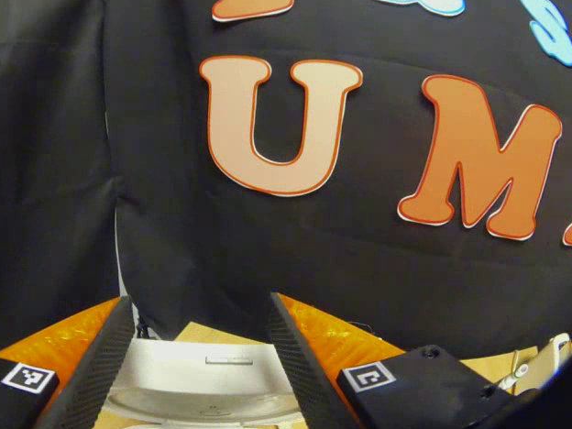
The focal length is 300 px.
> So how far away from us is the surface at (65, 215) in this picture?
57.0 cm
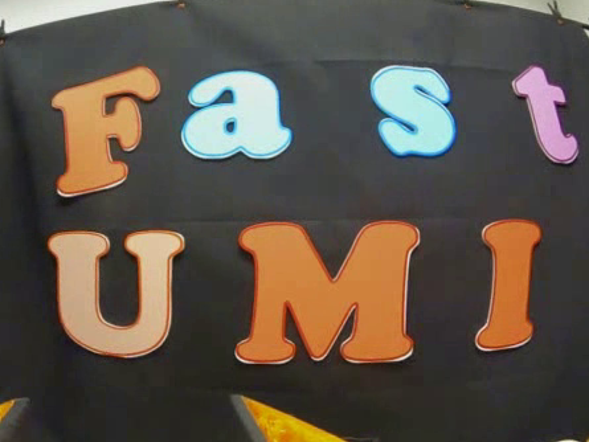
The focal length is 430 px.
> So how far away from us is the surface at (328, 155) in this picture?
86.1 cm
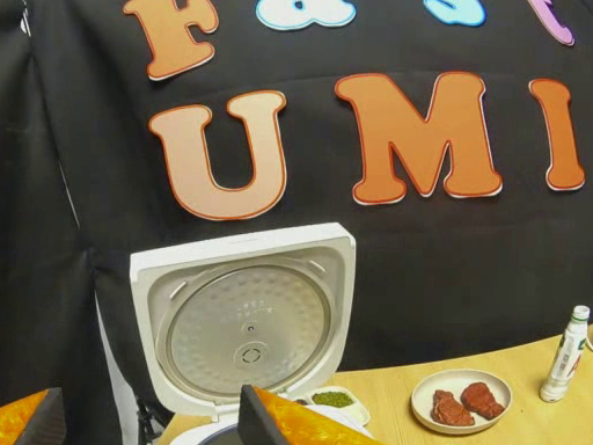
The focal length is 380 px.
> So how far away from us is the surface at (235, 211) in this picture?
82.7 cm
